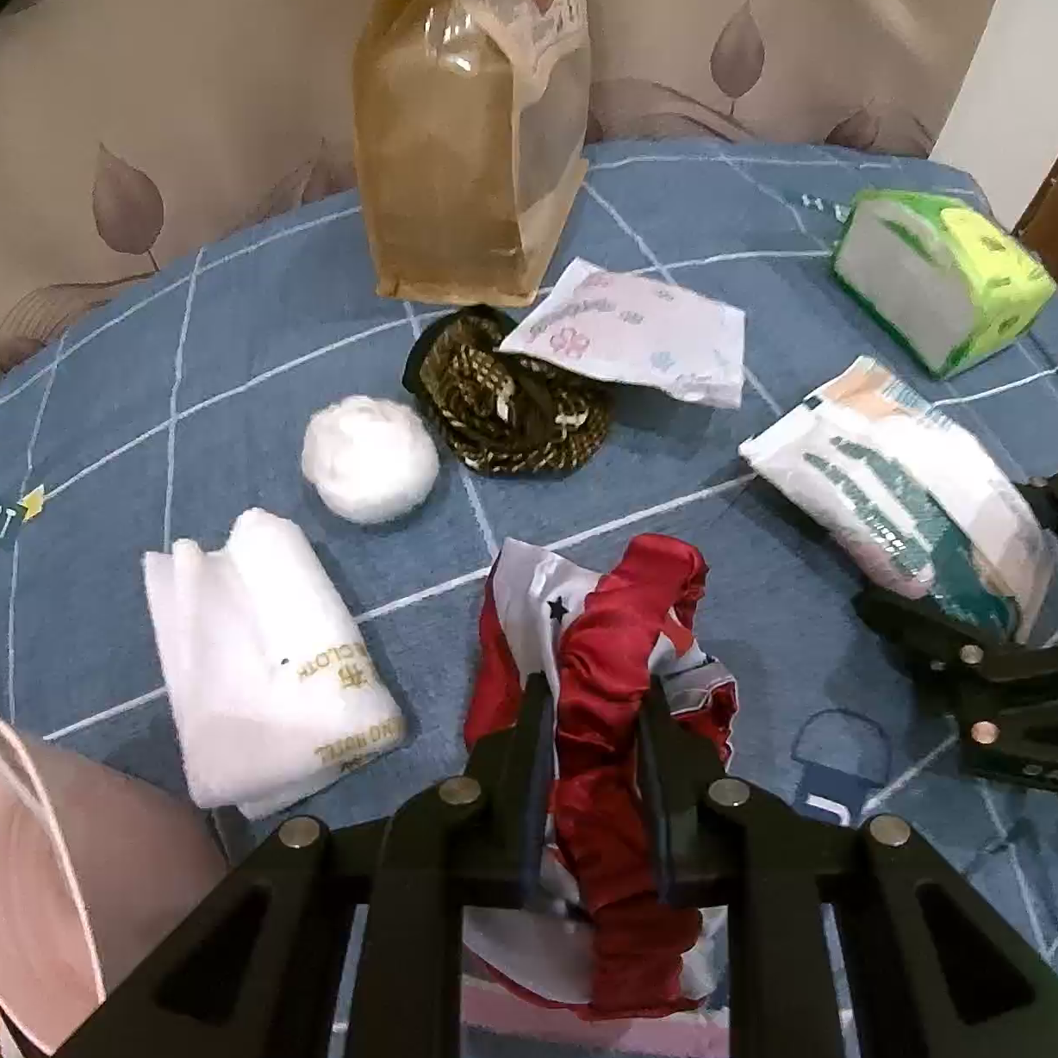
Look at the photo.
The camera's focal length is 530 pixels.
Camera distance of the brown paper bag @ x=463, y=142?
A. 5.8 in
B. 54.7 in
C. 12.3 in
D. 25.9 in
A. 5.8 in
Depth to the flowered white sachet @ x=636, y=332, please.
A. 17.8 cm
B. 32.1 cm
A. 17.8 cm
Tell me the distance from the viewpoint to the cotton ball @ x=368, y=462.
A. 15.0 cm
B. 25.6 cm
A. 15.0 cm
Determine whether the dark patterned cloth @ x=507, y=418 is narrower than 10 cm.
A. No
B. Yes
B. Yes
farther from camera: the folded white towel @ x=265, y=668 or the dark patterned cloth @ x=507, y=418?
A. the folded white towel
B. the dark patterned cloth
B. the dark patterned cloth
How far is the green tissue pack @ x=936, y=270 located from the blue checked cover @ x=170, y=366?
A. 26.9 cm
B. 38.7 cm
B. 38.7 cm
